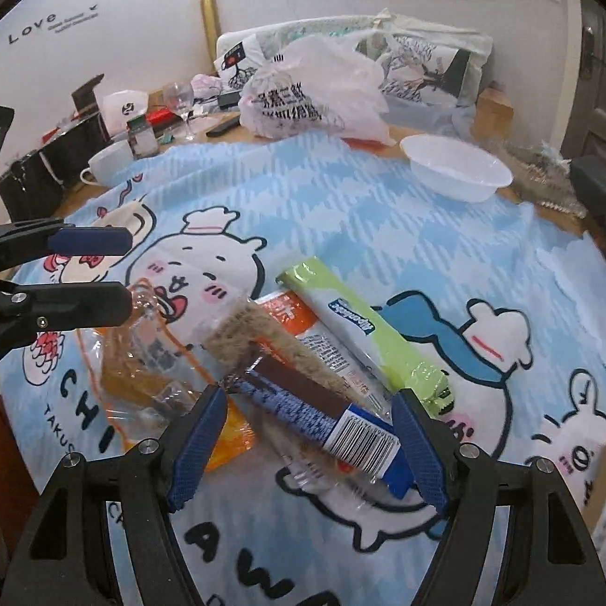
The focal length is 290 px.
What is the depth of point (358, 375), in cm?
16.1
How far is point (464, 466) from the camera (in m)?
0.066
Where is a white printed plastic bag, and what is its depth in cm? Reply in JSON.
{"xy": [324, 85], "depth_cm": 27.6}
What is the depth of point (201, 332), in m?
0.189
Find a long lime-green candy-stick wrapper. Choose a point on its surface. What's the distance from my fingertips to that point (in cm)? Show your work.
Where the fingertips would meet: at (308, 397), depth ≈ 12.9 cm
Long lime-green candy-stick wrapper: at (394, 361), depth ≈ 15.2 cm
Ahead = object depth − fingertip depth = 15.2 − 12.9 = 2.3 cm
Right of the fingertips ≈ 4.7 cm
Down from the fingertips ≈ -1.3 cm
Distance = √(ahead² + right² + down²) = √(2.3² + 4.7² + (-1.3)²) = 5.4 cm
